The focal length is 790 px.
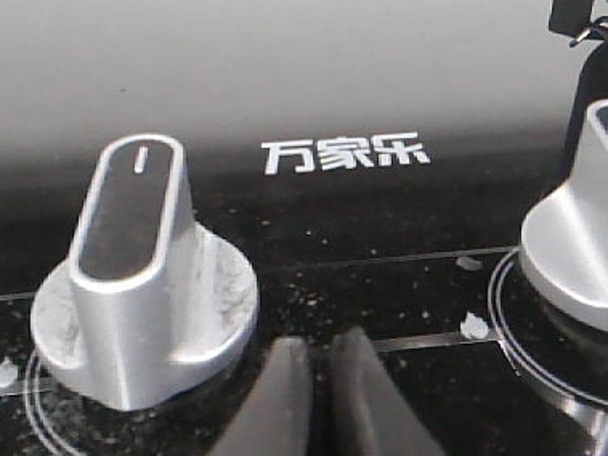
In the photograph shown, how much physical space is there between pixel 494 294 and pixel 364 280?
0.031m

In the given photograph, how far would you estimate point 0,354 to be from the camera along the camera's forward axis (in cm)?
17.6

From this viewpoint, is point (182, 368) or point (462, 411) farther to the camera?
point (462, 411)

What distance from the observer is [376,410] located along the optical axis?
0.093 metres

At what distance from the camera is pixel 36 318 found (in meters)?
0.153

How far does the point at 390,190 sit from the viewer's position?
22.0 centimetres

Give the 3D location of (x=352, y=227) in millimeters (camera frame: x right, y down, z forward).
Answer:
(13, 0, 208)

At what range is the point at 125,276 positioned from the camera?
12.8cm

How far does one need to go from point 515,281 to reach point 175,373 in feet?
0.288

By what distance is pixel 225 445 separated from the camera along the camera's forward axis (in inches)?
3.27

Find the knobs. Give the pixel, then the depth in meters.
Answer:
[140, 276], 0.129 meters

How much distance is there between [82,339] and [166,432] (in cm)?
3.2

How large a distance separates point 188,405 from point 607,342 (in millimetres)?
84

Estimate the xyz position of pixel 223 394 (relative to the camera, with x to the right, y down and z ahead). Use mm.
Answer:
(-16, 34, 165)

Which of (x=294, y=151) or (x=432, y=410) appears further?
(x=294, y=151)

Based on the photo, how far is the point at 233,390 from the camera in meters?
0.166

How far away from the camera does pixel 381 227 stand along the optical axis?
207 millimetres

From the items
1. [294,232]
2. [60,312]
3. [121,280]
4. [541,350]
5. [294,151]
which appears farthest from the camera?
[294,151]
